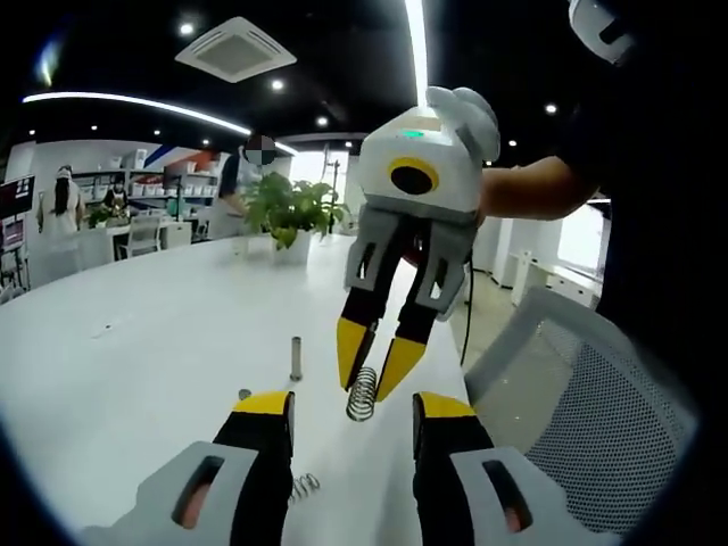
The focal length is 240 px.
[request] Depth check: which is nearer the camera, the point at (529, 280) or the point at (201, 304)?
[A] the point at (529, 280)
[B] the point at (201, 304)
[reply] [B] the point at (201, 304)
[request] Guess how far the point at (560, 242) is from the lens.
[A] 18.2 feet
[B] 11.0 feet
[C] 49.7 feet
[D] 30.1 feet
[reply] [B] 11.0 feet
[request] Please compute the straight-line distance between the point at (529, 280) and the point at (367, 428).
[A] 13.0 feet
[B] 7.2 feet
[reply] [A] 13.0 feet
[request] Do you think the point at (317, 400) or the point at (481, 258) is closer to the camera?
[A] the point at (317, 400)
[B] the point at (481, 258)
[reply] [A] the point at (317, 400)
